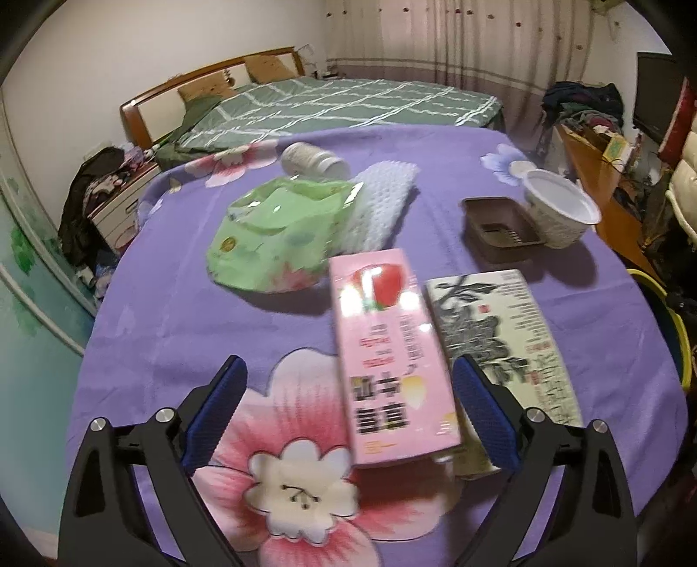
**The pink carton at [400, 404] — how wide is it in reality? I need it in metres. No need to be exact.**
~0.05 metres

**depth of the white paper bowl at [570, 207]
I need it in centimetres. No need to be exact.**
~21 centimetres

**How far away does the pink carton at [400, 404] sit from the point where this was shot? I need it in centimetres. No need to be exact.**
~11 centimetres

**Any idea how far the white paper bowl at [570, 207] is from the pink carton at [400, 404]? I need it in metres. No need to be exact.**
~0.28 metres

